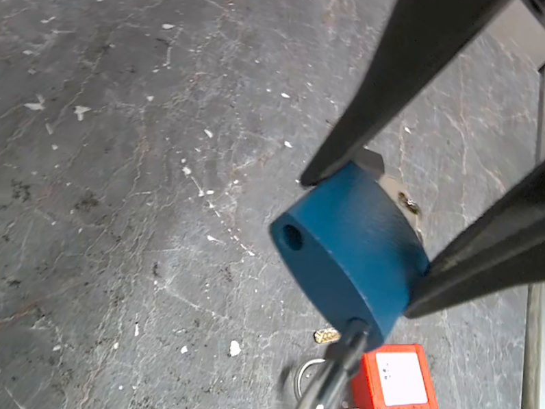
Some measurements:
Q1. Compute the depth of point [344, 38] in camera coordinates. I need it in inches.
A1. Around 18.5 inches.

Q2. Estimate the camera's range to point [349, 138]. I need it in inches.
A2. Roughly 4.2 inches.

Q3. Which has the larger depth value, point [541, 362] or point [88, 177]?
A3. I'd go with point [541, 362].

